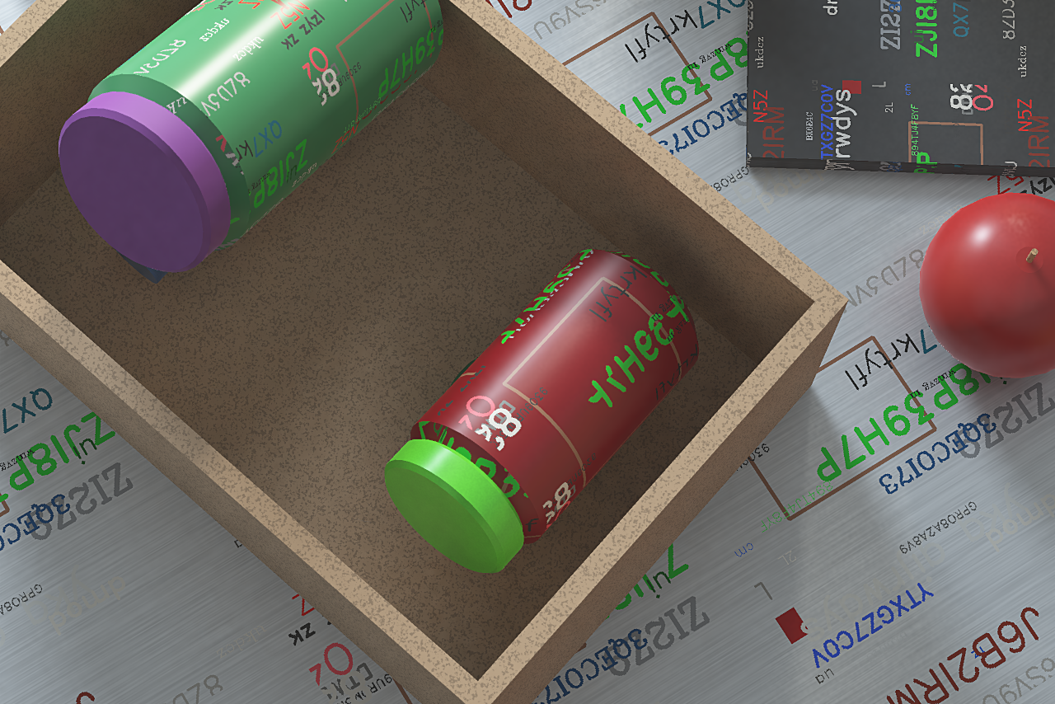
**Question:** Pick the nearer of the surface at [400, 339] and the jar seen at [235, 117].
**Answer:** the jar seen at [235, 117]

**Question:** Estimate depth: the surface at [986, 302].
**Answer:** about 100.4 cm

**Question:** What's the depth of the surface at [502, 206] in this frame?
**Answer:** about 107.5 cm

**Question:** Compute the depth of the surface at [632, 250] in camera coordinates.
**Answer:** about 105.7 cm

**Question:** How far does the surface at [502, 206] sit from the jar seen at [235, 117]?
**Answer:** about 20.2 cm

**Question:** Looking at this photo, what's the depth of the surface at [117, 274]?
**Answer:** about 106.6 cm

